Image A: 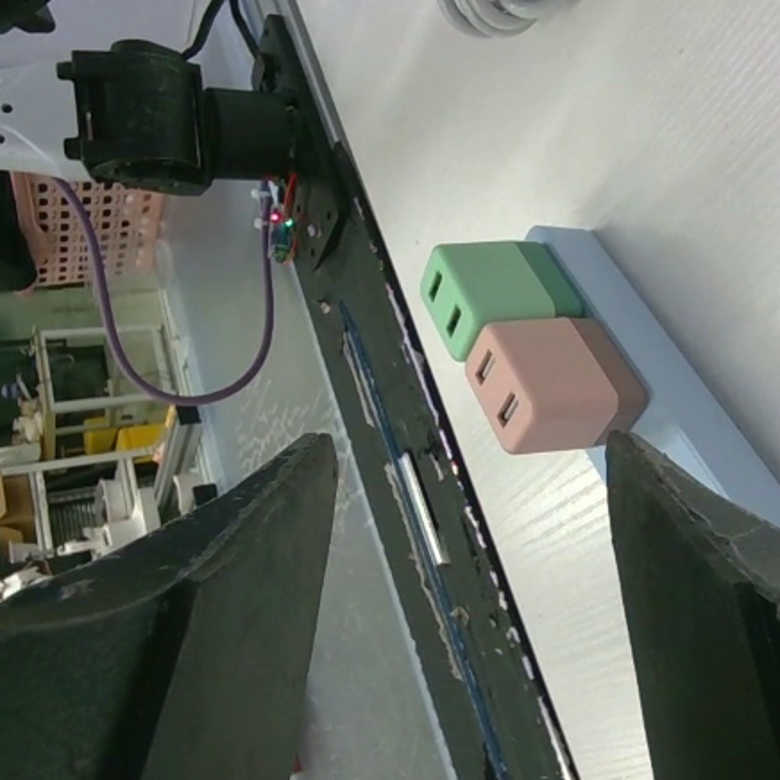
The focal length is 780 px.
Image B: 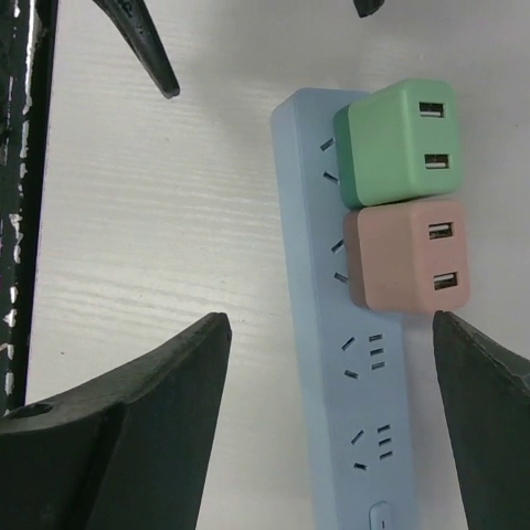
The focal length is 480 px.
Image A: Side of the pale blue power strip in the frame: right.
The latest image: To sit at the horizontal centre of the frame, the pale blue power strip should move left.
